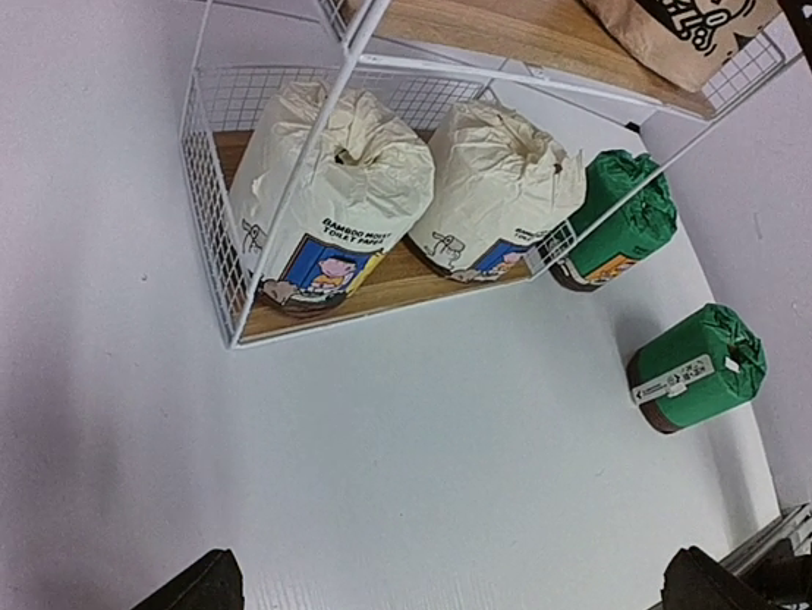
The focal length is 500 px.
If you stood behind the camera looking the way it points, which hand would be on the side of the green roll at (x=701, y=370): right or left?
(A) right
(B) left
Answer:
A
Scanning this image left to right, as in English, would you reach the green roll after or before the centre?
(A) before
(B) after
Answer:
B
